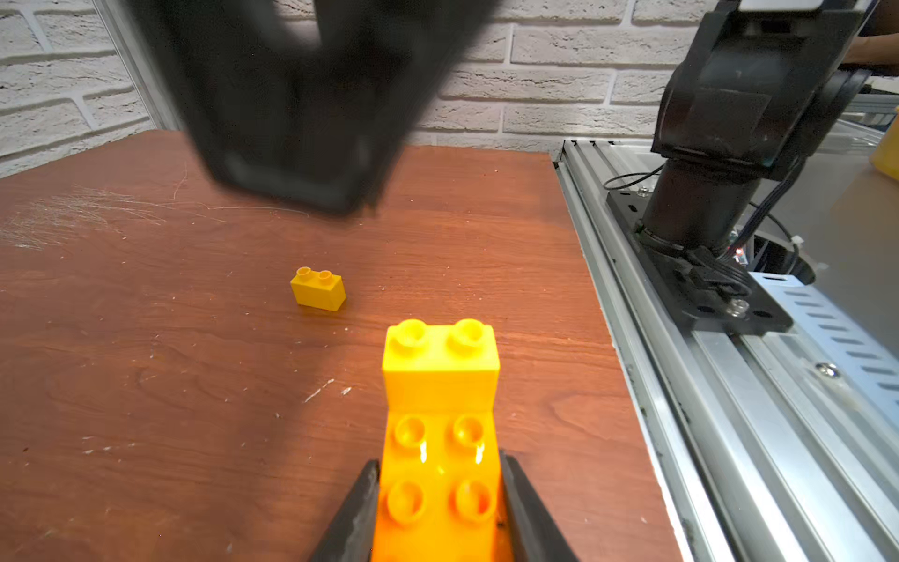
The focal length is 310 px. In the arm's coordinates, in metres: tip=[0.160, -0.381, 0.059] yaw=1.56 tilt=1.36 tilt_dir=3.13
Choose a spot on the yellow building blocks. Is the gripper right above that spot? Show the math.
Yellow building blocks: at (438, 492)
Going straight down, the gripper lands at: (442, 468)
Offset right in the image ≈ -0.001 m
Offset up in the image ≈ -0.011 m
Image right, in the arm's axes = (cos(yaw), sin(yaw)) = (cos(1.56), sin(1.56)) = (0.011, 1.000)
Image up, in the arm's axes = (-sin(yaw), cos(yaw)) = (-1.000, 0.011)
Move = offset right · image right + offset up · image up = -0.001 · (0.011, 1.000) + (-0.011) · (-1.000, 0.011) = (0.011, -0.001) m
Target = tip + move = (0.160, -0.381) + (0.011, -0.001) = (0.171, -0.382) m
Length of the move = √(0.011² + (-0.001)²) = 0.011 m
Lined up (within 0.02 m)? 0.011 < 0.02, so yes
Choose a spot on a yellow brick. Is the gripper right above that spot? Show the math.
Yellow brick: at (440, 359)
Going straight down, the gripper lands at: (442, 468)
Offset right in the image ≈ 0.000 m
Offset up in the image ≈ 0.011 m
Image right, in the arm's axes = (cos(yaw), sin(yaw)) = (cos(1.56), sin(1.56)) = (0.011, 1.000)
Image up, in the arm's axes = (-sin(yaw), cos(yaw)) = (-1.000, 0.011)
Move = offset right · image right + offset up · image up = 0.000 · (0.011, 1.000) + 0.011 · (-1.000, 0.011) = (-0.011, 0.000) m
Target = tip + move = (0.160, -0.381) + (-0.011, 0.000) = (0.149, -0.381) m
Length of the move = √((-0.011)² + 0.000²) = 0.011 m
Lined up (within 0.02 m)? 0.011 < 0.02, so yes
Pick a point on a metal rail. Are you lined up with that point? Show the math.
Metal rail: at (682, 389)
Going straight down, the gripper lands at: (442, 468)
Offset right in the image ≈ 0.139 m
Offset up in the image ≈ 0.066 m
Image right, in the arm's axes = (cos(yaw), sin(yaw)) = (cos(1.56), sin(1.56)) = (0.011, 1.000)
Image up, in the arm's axes = (-sin(yaw), cos(yaw)) = (-1.000, 0.011)
Move = offset right · image right + offset up · image up = 0.139 · (0.011, 1.000) + 0.066 · (-1.000, 0.011) = (-0.064, 0.140) m
Target = tip + move = (0.160, -0.381) + (-0.064, 0.140) = (0.096, -0.241) m
Length of the move = √((-0.064)² + 0.140²) = 0.154 m
Lined up (within 0.02 m)? 0.154 ≥ 0.02, so no
